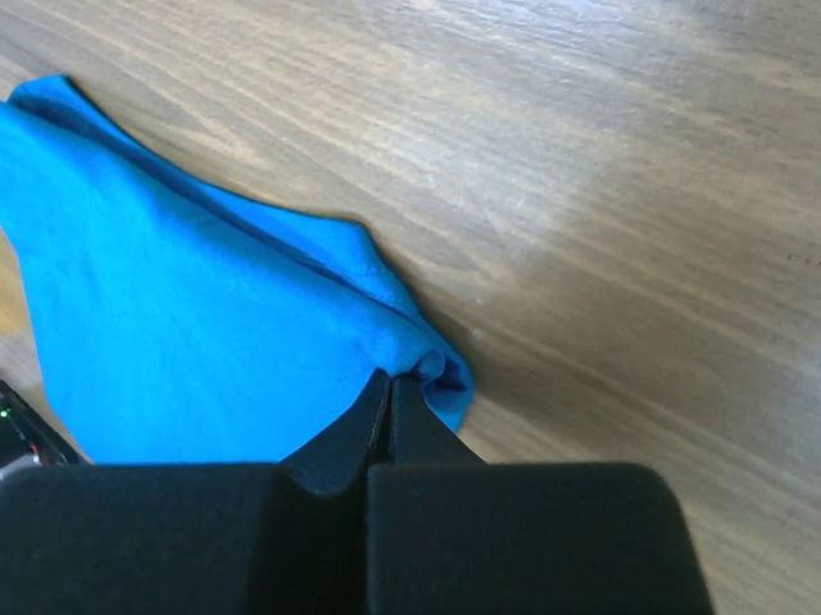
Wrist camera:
Q1. Would the hand remain short of the blue cloth located at (212, 323) following a 20 mm forward move along its axis? Write 1 for yes and 0 for no.
A1. 1

Q2. State the lateral offset of the blue cloth located at (212, 323) with respect to the gripper tips.
A2. Left 69 mm

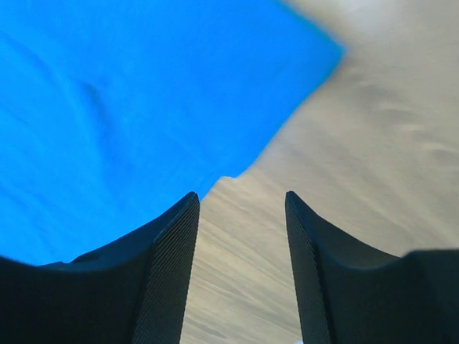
Q3. Would the hand remain short of the blue cloth located at (150, 81) following a 100 mm forward move along its axis? Write 1 for yes and 0 for no.
A3. 0

Q4. State the lateral offset of the blue cloth located at (150, 81) with respect to the gripper tips.
A4. Left 58 mm

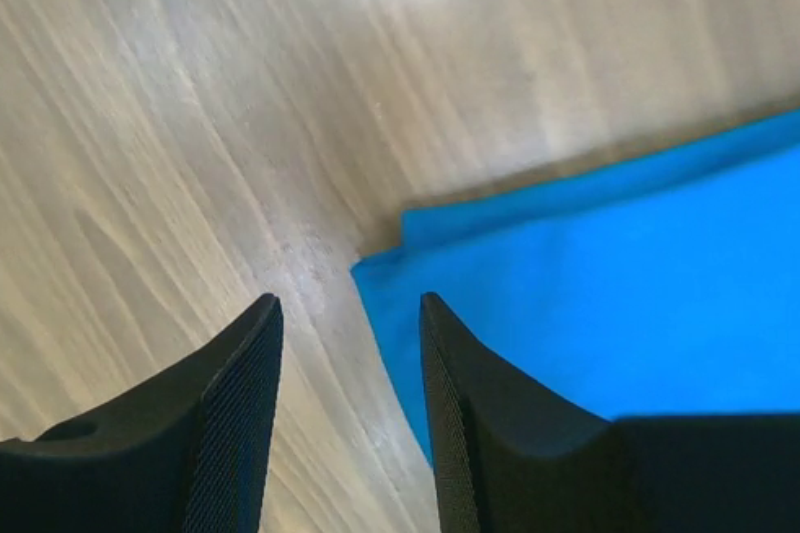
Q5. Would the hand remain short of the blue cloth located at (706, 276) following a 70 mm forward move along its axis? Write 1 for yes and 0 for no.
A5. 0

Q6. State the lateral offset of the blue cloth located at (706, 276) with respect to the gripper tips.
A6. Right 103 mm

